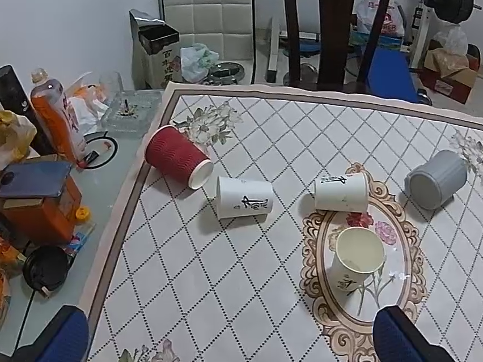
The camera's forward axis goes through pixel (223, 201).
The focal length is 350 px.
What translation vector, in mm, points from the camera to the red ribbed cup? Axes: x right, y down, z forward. [-101, -98, 611]
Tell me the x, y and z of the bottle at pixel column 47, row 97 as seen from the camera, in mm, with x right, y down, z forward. [-338, -205, 573]
